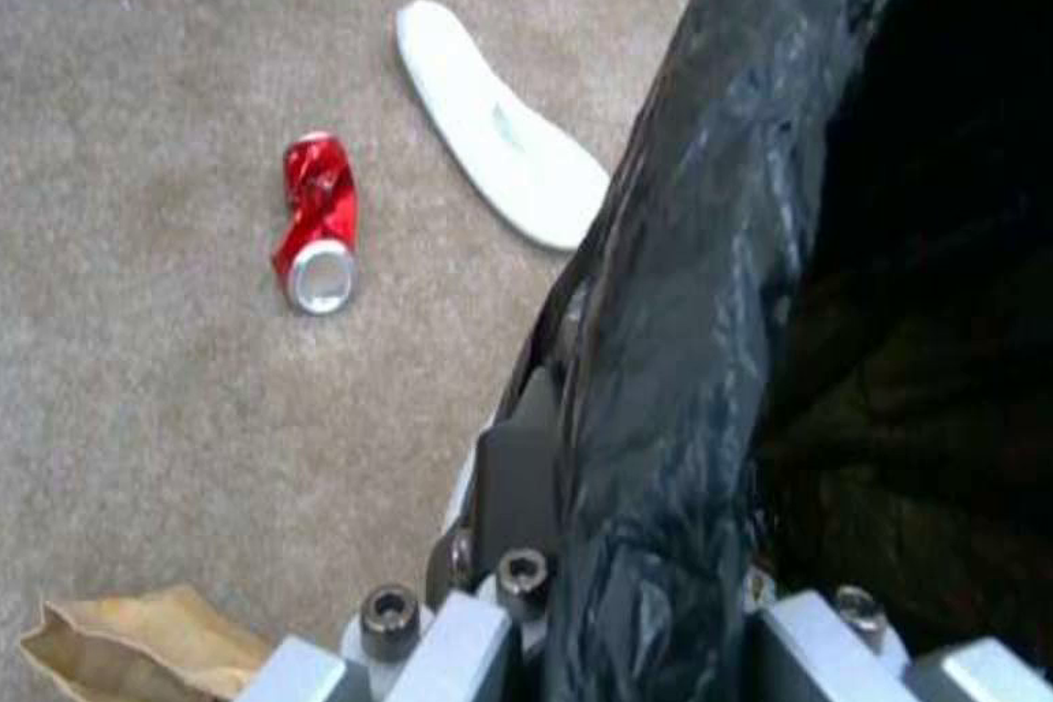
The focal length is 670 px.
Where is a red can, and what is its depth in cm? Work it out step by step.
Pixel: (317, 227)
Opposite edges: (289, 222), (357, 225)
Size in pixels = √((357 - 289)² + (225 - 222)²) = 68 px
Real size ≈ 5.5 cm
Distance = focal length · real size / size in pixels = 670 · 5.5 / 68 = 54.2 cm
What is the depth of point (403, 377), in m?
0.537
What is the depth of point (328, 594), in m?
0.461
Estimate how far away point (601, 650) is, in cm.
7.9
